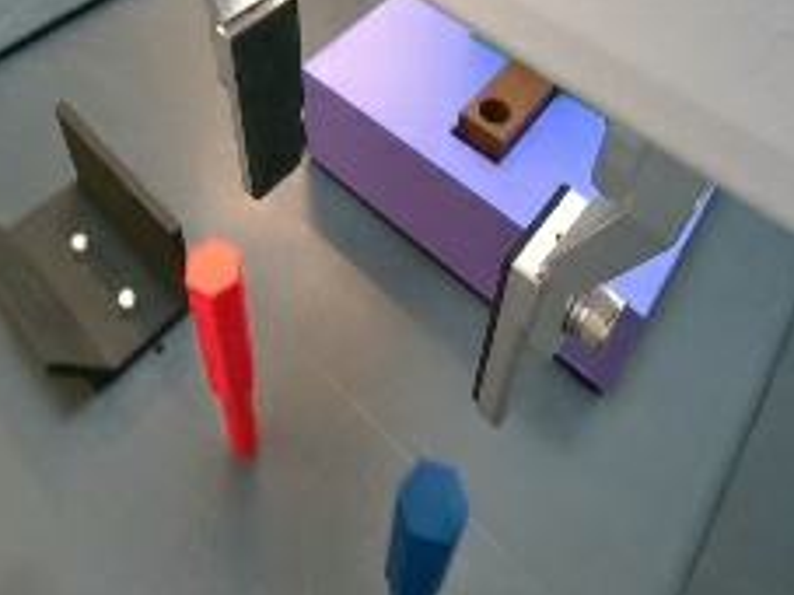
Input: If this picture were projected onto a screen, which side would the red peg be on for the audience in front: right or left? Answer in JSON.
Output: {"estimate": "left"}
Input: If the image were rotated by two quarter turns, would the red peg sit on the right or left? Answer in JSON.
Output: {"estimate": "right"}
